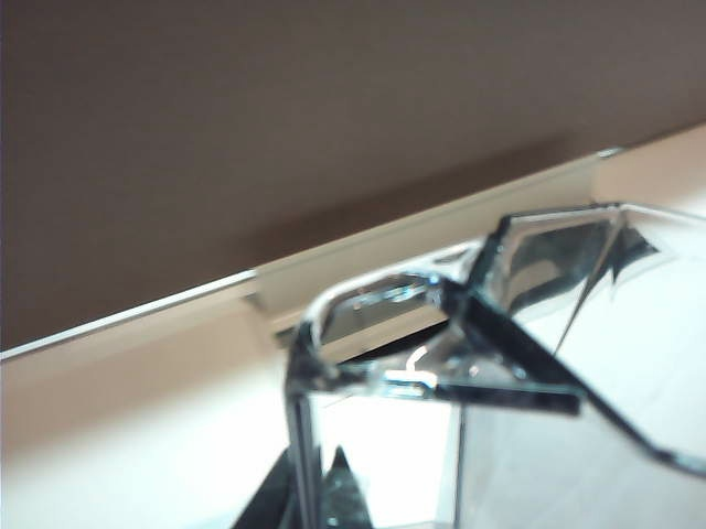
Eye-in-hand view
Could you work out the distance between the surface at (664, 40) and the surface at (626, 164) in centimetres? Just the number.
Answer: 15.2
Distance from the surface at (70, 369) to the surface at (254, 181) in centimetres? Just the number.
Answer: 21.3
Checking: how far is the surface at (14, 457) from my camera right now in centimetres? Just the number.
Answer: 35.4
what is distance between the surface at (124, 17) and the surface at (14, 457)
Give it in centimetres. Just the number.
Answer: 30.7
